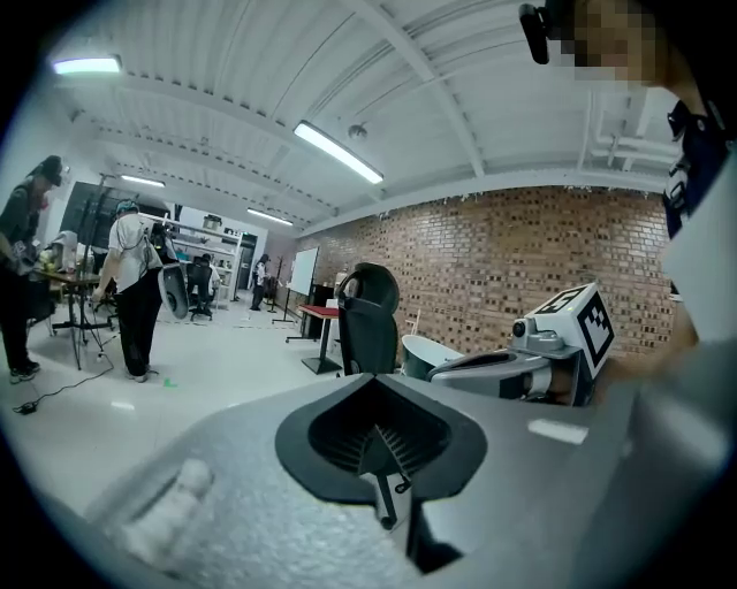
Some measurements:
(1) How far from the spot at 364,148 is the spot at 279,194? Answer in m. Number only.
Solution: 2.18
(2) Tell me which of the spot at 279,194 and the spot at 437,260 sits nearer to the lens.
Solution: spot at 437,260
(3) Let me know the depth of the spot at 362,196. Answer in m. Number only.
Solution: 3.11
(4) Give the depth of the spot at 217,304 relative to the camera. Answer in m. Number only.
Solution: 3.09
